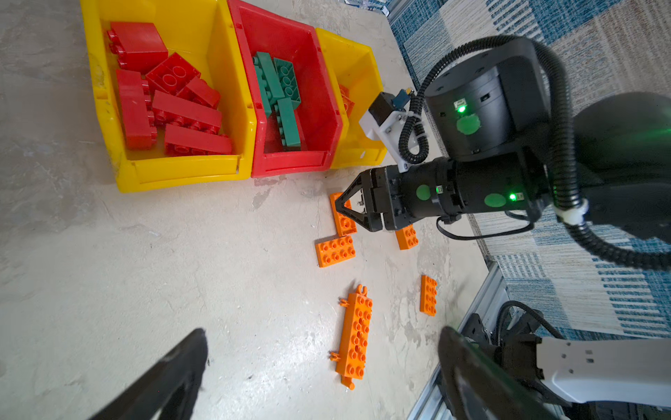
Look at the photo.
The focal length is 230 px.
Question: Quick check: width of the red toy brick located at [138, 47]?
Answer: 4.6 cm

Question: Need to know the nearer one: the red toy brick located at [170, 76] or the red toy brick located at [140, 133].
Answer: the red toy brick located at [140, 133]

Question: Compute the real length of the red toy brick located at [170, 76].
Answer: 5.3 cm

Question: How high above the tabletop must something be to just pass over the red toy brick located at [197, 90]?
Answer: 3.6 cm

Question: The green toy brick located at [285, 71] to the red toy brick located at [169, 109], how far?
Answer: 18.0 cm

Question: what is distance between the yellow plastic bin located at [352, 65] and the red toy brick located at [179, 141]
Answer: 31.4 cm

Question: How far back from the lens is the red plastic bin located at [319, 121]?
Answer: 33.5 cm

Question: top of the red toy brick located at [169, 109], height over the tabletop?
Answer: 3.7 cm

